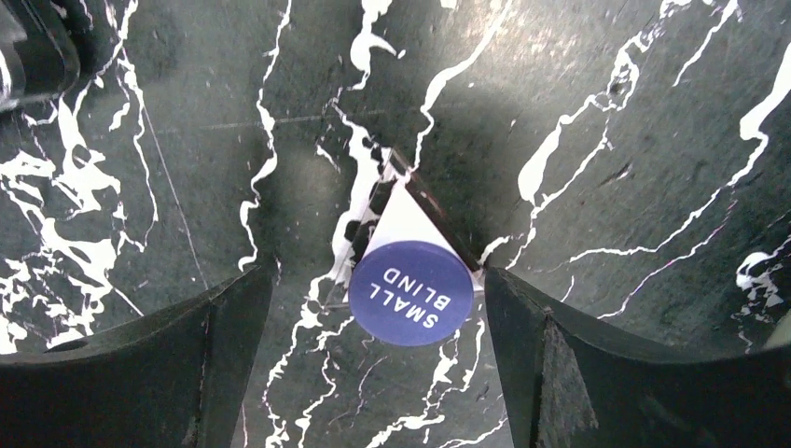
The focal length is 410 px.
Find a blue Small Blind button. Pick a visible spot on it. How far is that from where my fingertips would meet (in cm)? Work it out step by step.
Where the fingertips would meet: at (374, 276), depth: about 14.9 cm
Blue Small Blind button: at (410, 285), depth: about 15.0 cm
Forward = object depth - fingertip depth = 15.0 - 14.9 = 0.1 cm
Right of the fingertips: about 1.3 cm
Down from the fingertips: about 0.3 cm
Total distance = sqrt(forward^2 + right^2 + down^2) = sqrt(0.1^2 + 1.3^2 + 0.3^2) = 1.3 cm
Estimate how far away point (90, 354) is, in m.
0.07
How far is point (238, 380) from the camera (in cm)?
12.0
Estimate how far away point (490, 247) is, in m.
0.15
